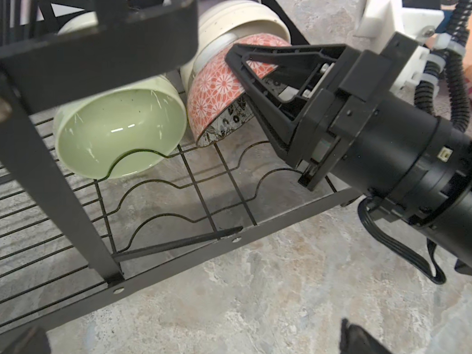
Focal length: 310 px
How much does the wrist need to advance for the fingertips to be even with the red-and-white patterned bowl located at 219,111? Answer: 0.159 m
In this wrist-cam shot, is the red-and-white patterned bowl located at 219,111 on the left or the right side of the fingers? Answer: right
